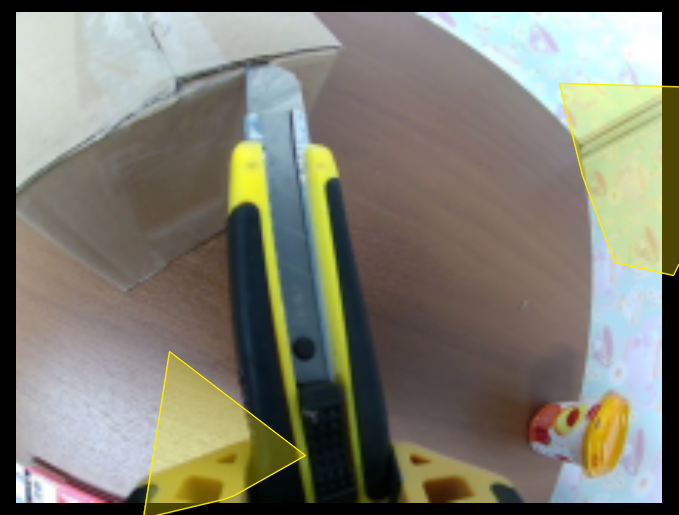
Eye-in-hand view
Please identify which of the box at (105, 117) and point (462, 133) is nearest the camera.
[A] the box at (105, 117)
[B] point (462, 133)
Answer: [A]
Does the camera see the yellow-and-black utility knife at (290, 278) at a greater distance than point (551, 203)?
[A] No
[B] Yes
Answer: [A]
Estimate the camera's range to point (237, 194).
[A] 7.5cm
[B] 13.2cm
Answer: [A]
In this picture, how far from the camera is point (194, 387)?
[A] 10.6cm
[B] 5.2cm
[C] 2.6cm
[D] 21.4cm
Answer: [D]
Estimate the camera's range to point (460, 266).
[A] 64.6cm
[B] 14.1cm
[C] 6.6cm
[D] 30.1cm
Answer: [D]
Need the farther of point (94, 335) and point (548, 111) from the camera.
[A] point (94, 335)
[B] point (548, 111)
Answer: [B]
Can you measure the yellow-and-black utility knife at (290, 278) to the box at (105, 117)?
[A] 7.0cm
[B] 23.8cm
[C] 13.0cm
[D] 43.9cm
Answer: [A]
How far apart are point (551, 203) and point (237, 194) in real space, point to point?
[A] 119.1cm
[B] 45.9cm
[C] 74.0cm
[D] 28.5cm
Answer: [B]
